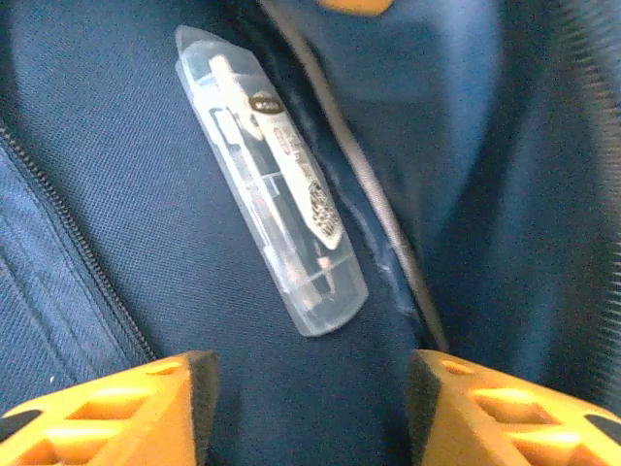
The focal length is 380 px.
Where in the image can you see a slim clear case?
(277,184)

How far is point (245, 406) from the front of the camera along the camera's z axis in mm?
132

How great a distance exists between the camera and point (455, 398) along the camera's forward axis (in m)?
0.068

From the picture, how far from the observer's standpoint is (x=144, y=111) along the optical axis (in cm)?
13.3

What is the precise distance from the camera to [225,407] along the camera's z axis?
12.7 centimetres

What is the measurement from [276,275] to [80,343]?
69mm

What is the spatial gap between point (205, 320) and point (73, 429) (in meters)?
0.071

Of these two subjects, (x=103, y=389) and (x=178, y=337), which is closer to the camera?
(x=103, y=389)

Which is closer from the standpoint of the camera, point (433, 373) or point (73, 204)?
point (433, 373)

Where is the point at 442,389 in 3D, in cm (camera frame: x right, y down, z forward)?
(2.5, 3.0, 7.1)

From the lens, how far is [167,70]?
0.141 m

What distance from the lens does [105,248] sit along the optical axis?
117 mm

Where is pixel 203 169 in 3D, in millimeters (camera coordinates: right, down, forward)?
(-41, -24, 143)

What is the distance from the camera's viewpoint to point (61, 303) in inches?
4.00

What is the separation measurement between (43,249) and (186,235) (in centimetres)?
4.2

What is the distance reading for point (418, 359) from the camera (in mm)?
85

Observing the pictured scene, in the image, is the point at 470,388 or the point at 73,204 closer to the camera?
the point at 470,388
